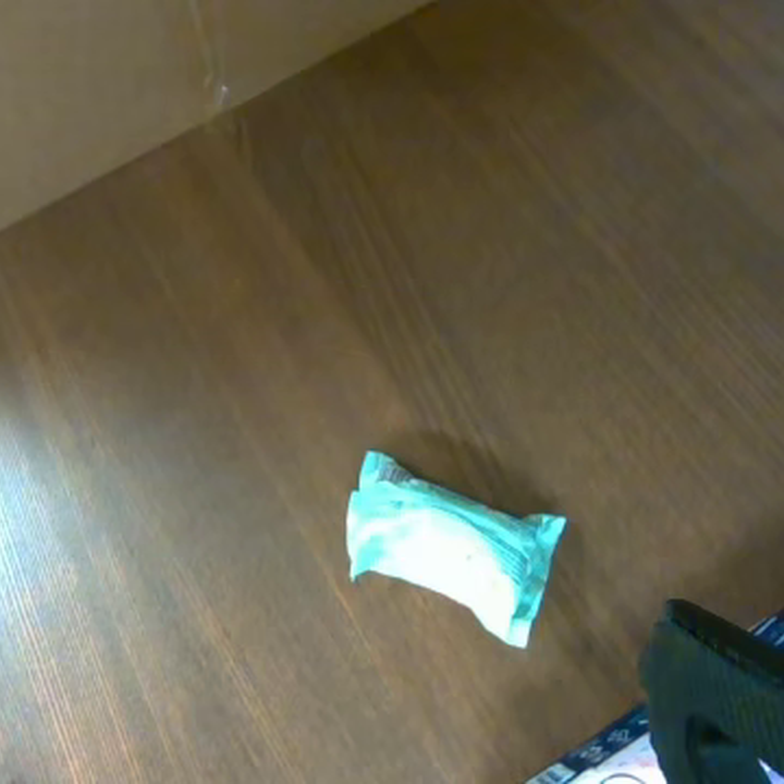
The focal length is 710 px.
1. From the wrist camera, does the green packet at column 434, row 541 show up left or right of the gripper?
right
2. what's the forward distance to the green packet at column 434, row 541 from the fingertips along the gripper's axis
approximately 243 mm
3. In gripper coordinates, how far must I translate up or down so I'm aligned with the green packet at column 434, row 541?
down: 171 mm
